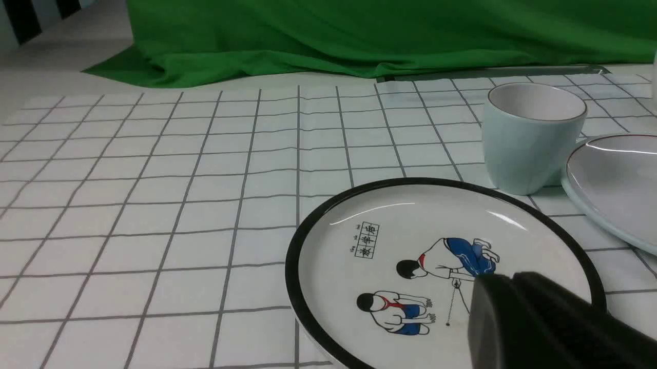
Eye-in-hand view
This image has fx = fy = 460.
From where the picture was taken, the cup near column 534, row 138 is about 34.1cm away.
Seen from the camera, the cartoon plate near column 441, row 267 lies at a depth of 31.2cm.
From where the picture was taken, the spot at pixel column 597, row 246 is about 33.5cm away.
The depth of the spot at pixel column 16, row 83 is 62.0cm.
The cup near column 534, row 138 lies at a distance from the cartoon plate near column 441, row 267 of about 12.0cm.
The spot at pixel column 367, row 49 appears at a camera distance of 61.7cm.
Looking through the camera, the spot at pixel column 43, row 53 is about 71.8cm away.
